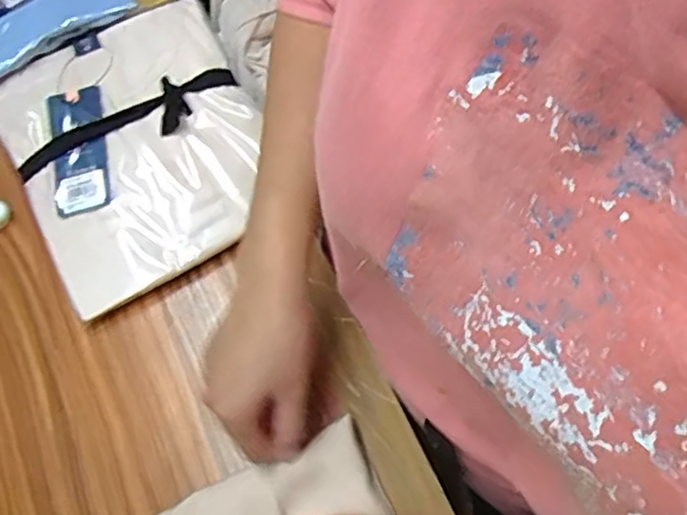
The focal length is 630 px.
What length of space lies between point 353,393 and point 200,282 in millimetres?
154

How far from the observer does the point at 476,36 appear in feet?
0.63

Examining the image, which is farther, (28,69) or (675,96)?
(28,69)

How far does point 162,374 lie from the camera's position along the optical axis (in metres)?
0.49

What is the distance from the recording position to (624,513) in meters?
0.21

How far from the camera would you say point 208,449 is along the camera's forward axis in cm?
45.9

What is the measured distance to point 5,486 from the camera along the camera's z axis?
1.532ft

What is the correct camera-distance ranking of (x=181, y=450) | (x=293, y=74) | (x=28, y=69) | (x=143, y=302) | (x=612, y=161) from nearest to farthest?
(x=612, y=161) → (x=293, y=74) → (x=181, y=450) → (x=143, y=302) → (x=28, y=69)

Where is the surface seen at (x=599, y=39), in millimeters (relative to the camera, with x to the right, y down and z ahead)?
(69, -59, 166)

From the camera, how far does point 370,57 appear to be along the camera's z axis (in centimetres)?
22.2

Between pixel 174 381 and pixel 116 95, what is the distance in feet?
0.82

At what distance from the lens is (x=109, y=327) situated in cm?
50.4

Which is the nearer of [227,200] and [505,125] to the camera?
[505,125]

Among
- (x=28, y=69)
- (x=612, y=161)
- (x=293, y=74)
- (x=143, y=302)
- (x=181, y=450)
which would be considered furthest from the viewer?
(x=28, y=69)

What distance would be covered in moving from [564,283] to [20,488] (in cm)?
42.7

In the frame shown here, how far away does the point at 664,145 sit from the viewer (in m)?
0.17

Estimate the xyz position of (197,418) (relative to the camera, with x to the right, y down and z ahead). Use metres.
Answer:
(-0.106, 0.117, 0.471)

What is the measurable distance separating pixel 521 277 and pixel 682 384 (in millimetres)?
61

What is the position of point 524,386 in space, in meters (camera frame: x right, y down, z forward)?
(0.064, 0.045, 0.225)

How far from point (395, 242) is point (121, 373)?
0.33 metres

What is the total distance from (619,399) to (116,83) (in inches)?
19.64

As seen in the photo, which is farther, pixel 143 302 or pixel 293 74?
pixel 143 302

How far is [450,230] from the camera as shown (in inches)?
9.12
